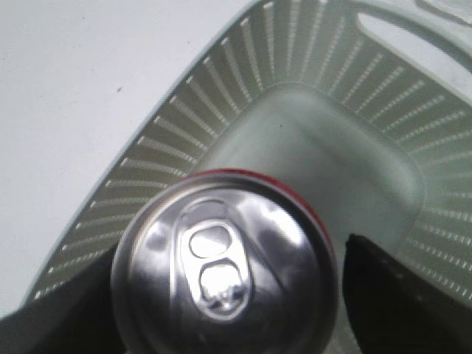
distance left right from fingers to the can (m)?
left 0.005
